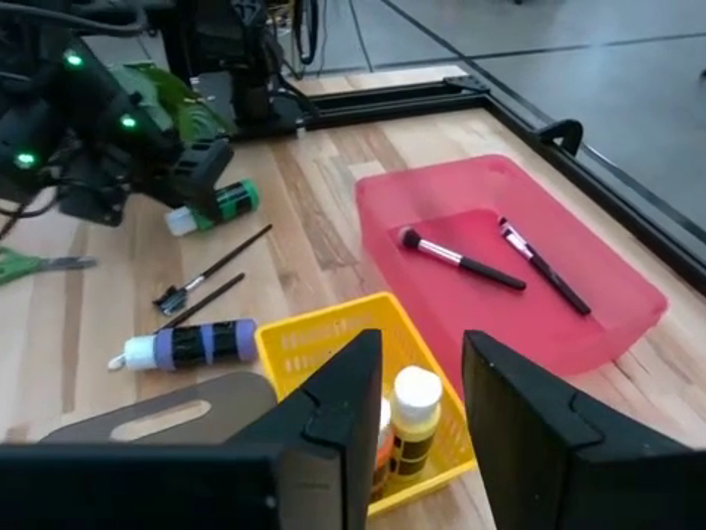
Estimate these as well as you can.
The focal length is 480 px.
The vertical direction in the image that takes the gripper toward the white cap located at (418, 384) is down.
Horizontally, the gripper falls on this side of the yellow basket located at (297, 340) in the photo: right
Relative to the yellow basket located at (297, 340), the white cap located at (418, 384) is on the right in the image.
